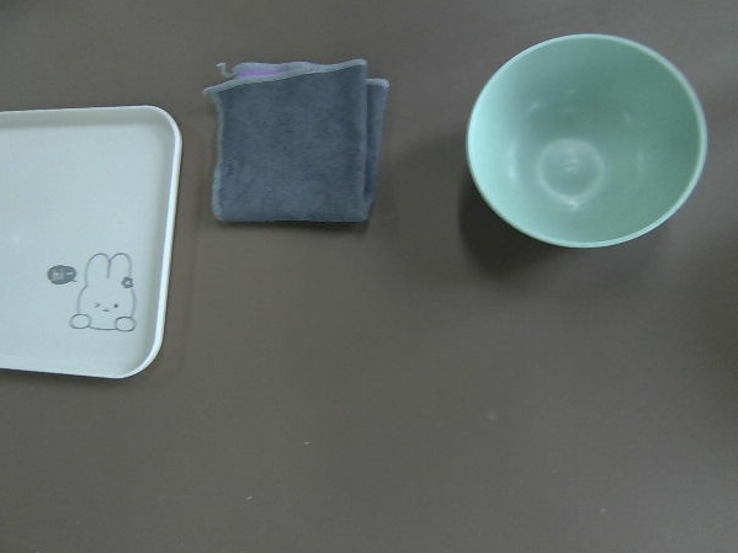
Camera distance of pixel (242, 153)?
approx. 17.3 inches
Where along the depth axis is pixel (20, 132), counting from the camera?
approx. 19.6 inches
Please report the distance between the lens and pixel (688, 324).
approx. 14.3 inches
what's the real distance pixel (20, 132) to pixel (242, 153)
approx. 8.7 inches
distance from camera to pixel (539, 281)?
approx. 15.2 inches
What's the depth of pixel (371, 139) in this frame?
approx. 16.6 inches
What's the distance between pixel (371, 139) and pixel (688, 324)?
approx. 9.7 inches
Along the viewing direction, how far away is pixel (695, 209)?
approx. 14.6 inches
